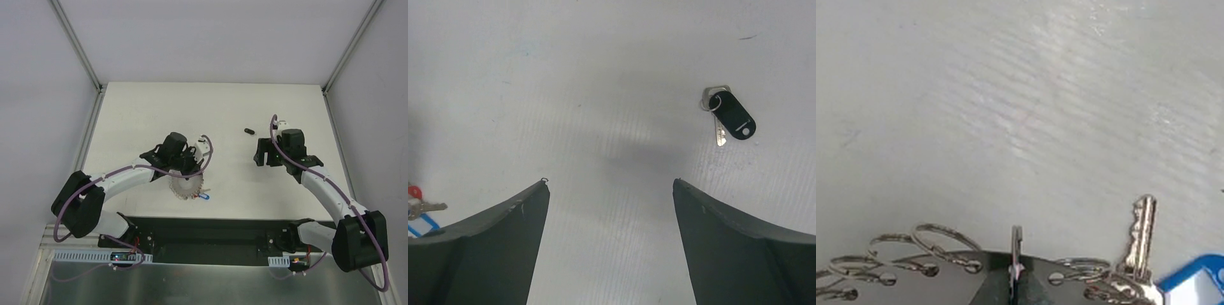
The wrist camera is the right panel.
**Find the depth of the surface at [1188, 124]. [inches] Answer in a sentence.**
From the viewpoint of this photo, the surface at [1188, 124] is 8.7in away.

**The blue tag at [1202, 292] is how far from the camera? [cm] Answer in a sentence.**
The blue tag at [1202, 292] has a depth from the camera of 21.7cm.

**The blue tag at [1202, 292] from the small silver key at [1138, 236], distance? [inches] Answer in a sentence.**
Taking depth into account, the blue tag at [1202, 292] and the small silver key at [1138, 236] are 1.3in apart.

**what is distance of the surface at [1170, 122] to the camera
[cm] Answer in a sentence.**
In this image, the depth of the surface at [1170, 122] is roughly 22.0cm.

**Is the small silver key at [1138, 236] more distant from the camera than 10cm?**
yes

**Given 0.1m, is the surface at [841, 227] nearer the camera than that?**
no

